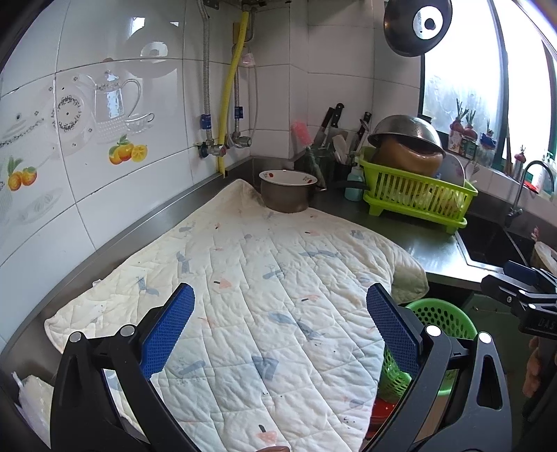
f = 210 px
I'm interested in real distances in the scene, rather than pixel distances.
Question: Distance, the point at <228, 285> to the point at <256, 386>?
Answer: Approx. 0.213 m.

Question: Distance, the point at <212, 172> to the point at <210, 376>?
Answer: Approx. 0.554 m.

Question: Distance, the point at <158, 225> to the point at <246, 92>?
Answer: Approx. 0.536 m.

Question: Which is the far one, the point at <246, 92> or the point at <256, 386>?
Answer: The point at <246, 92>.

